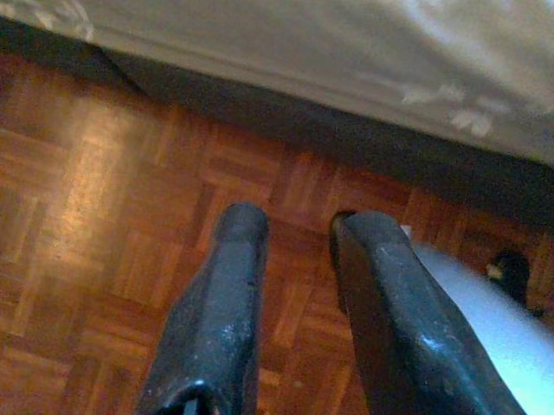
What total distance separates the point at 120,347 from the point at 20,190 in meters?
0.367

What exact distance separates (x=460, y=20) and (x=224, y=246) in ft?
0.888

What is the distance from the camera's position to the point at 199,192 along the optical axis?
679mm

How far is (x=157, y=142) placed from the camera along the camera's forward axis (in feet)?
2.206

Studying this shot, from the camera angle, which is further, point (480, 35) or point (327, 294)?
point (327, 294)

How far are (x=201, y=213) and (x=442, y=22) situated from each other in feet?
1.736

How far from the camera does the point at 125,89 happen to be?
66.9cm

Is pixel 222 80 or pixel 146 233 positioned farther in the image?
pixel 146 233

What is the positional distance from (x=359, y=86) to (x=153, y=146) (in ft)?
1.487

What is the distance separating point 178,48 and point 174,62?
0.040 m

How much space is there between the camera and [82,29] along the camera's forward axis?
419 mm

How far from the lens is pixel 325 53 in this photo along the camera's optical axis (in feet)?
1.051

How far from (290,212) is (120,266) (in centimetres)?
35.2

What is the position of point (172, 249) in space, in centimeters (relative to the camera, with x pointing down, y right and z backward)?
(8.5, -20.8, -68.5)

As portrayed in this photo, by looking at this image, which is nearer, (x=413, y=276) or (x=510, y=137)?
(x=413, y=276)

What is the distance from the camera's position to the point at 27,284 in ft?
2.275

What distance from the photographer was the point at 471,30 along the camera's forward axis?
0.839 ft

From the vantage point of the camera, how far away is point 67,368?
69.9cm

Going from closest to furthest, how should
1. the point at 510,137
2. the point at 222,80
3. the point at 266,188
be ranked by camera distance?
the point at 510,137
the point at 222,80
the point at 266,188

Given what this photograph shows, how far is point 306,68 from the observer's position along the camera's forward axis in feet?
1.164

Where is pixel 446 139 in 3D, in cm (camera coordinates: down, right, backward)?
(-8.3, 20.9, -42.8)

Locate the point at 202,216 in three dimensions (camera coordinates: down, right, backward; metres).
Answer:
(0.020, -0.149, -0.683)

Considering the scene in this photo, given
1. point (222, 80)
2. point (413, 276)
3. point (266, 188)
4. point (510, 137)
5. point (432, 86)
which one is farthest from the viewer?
point (266, 188)
